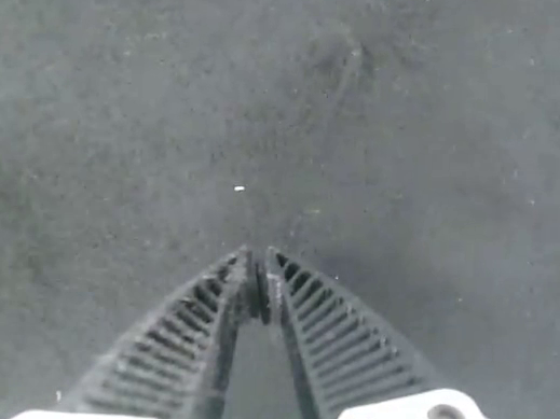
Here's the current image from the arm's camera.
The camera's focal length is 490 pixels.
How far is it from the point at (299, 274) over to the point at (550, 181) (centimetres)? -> about 9.8 cm
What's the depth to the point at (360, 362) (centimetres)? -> about 9.0 cm
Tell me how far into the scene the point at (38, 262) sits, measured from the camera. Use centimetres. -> about 13.9 cm
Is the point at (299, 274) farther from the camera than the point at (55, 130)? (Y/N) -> N
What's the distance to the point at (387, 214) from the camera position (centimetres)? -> about 15.2 cm
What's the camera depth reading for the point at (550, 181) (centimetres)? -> about 15.9 cm
